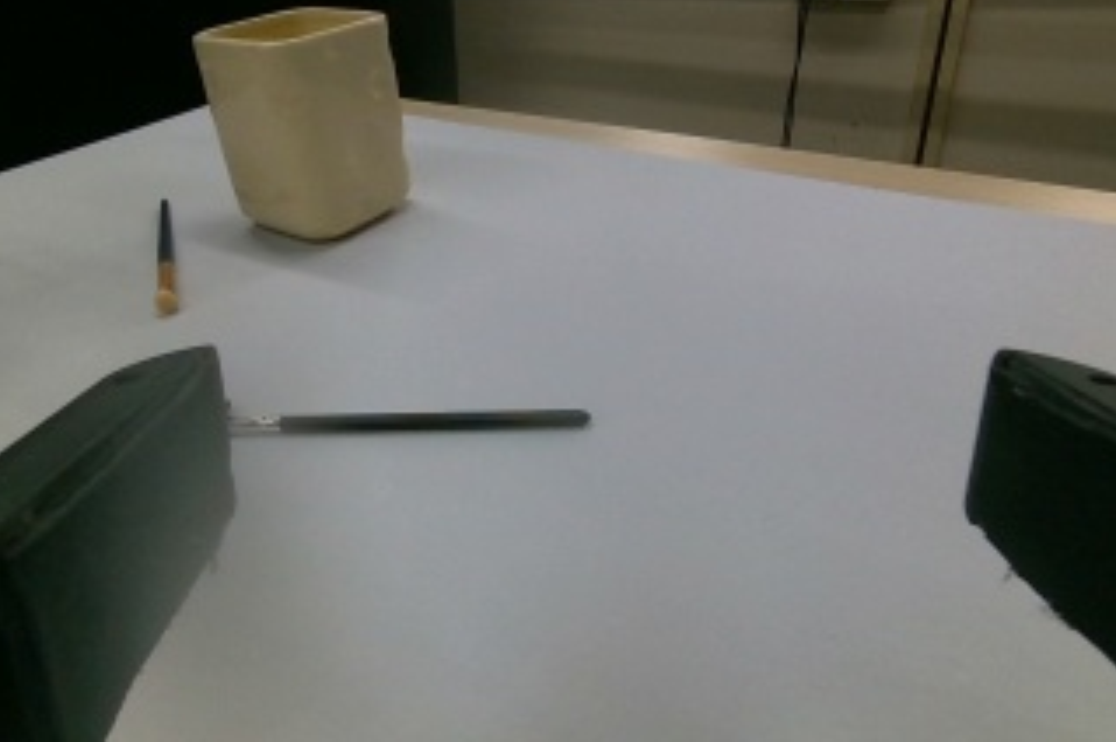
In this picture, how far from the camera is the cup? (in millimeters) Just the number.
385
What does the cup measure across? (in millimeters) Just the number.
101
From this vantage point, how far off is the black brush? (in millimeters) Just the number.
281
